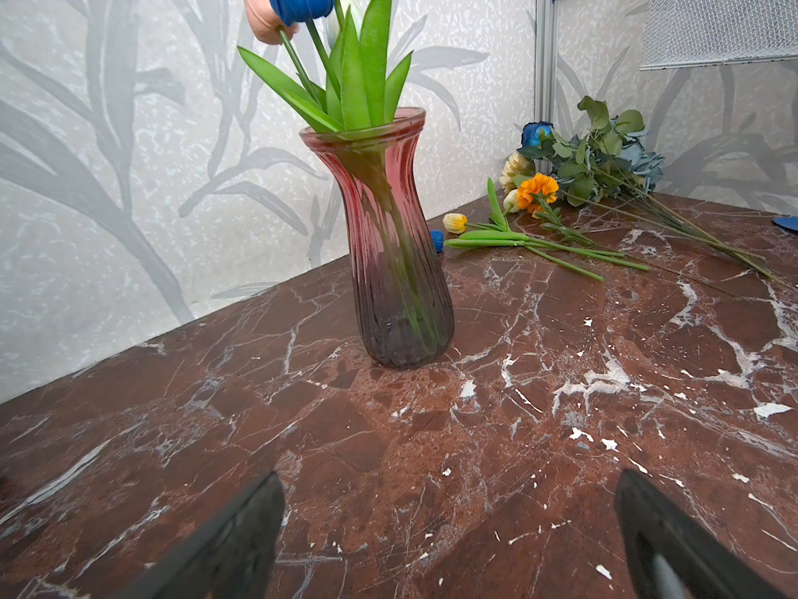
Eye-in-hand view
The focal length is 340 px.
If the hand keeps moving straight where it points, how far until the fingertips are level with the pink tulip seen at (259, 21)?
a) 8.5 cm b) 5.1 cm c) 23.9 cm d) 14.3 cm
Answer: c
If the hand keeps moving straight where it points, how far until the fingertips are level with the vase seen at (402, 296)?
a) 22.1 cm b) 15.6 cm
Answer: a
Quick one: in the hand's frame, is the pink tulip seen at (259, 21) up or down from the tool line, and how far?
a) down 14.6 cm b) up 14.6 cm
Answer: b
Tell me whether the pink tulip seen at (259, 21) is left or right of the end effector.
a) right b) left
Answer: b
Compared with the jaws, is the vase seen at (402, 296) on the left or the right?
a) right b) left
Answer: b
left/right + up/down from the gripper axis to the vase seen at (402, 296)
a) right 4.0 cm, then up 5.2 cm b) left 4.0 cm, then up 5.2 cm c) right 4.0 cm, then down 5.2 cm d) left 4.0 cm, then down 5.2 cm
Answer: d
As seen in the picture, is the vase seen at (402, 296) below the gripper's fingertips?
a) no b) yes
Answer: a
